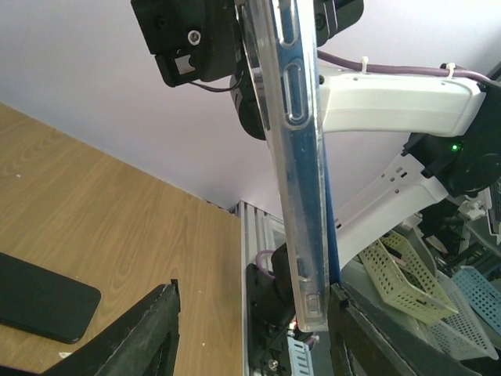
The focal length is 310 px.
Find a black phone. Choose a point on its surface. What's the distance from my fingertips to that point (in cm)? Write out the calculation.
Where the fingertips would meet: at (251, 301), depth ≈ 9.5 cm
Black phone: at (48, 305), depth ≈ 33.9 cm
Forward = object depth − fingertip depth = 33.9 − 9.5 = 24.4 cm
Right of the fingertips ≈ -22.5 cm
Down from the fingertips ≈ 9.3 cm
Total distance = √(forward² + right² + down²) = √(24.4² + (-22.5)² + 9.3²) = 34.5 cm
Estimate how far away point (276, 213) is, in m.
0.795
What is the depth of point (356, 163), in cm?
72.1
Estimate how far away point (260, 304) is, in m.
0.495
